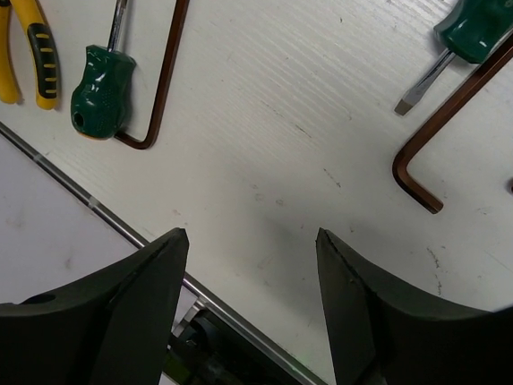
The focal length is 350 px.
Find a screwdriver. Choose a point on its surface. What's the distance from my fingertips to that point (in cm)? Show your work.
Where the fingertips would meet: at (251, 237), depth ≈ 14.9 cm
Screwdriver: at (493, 4), depth ≈ 14.2 cm
Forward = object depth - fingertip depth = 14.2 - 14.9 = -0.7 cm
Right of the fingertips ≈ 10.0 cm
Down from the fingertips ≈ -9.6 cm
Distance = sqrt(forward^2 + right^2 + down^2) = sqrt((-0.7)^2 + 10.0^2 + (-9.6)^2) = 13.9 cm
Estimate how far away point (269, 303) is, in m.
0.274
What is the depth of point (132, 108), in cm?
25.1
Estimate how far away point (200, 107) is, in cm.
23.3
